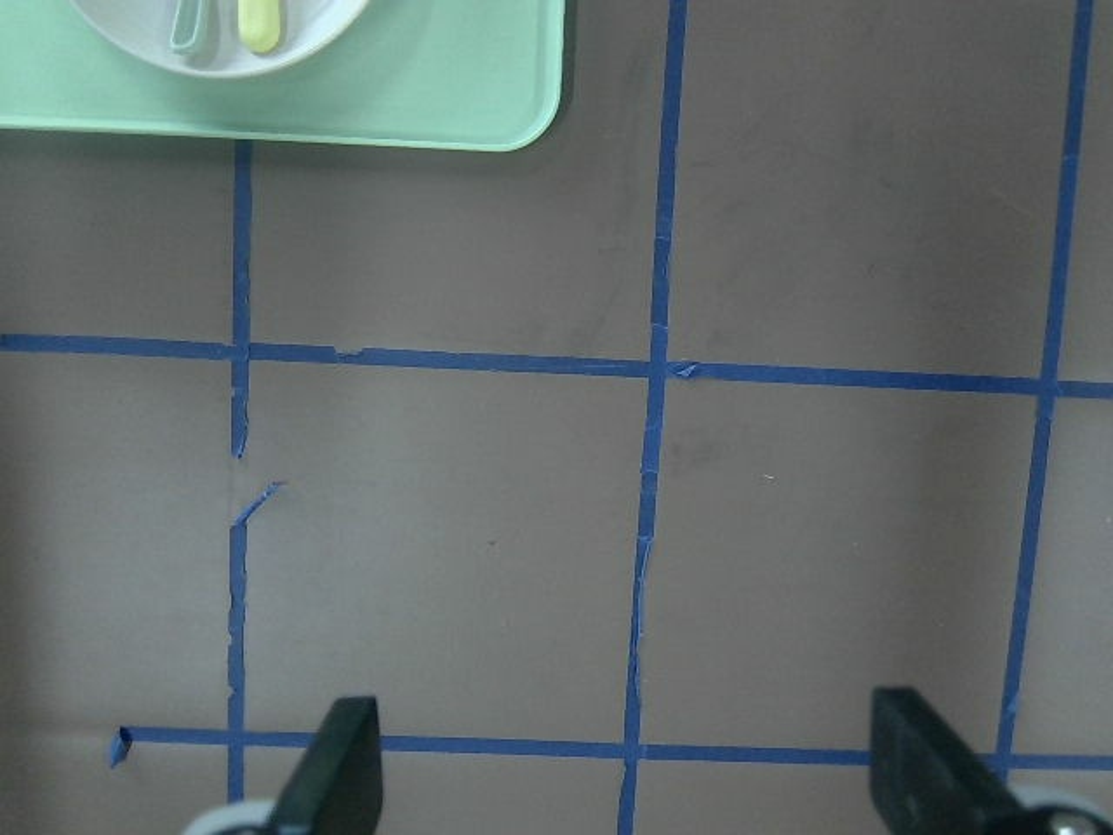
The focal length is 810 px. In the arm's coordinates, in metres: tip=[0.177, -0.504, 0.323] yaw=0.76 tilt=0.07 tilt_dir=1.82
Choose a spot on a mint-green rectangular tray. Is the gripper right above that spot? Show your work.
Mint-green rectangular tray: at (426, 73)
Where the gripper would land: (566, 494)
Gap right in the picture ≈ -0.075 m
Gap up in the picture ≈ 0.241 m
Picture right, in the arm's axes = (cos(yaw), sin(yaw)) = (cos(0.76), sin(0.76)) = (0.725, 0.689)
Picture up, in the arm's axes = (-sin(yaw), cos(yaw)) = (-0.689, 0.725)
Move = gap right × picture right + gap up × picture up = -0.075 × (0.725, 0.689) + 0.241 × (-0.689, 0.725) = (-0.220, 0.123) m
Goal = tip + move = (0.177, -0.504) + (-0.220, 0.123) = (-0.043, -0.381) m
Length of the move = √((-0.220)² + 0.123²) = 0.252 m
Lined up (within 0.02 m)? 0.252 ≥ 0.02, so no
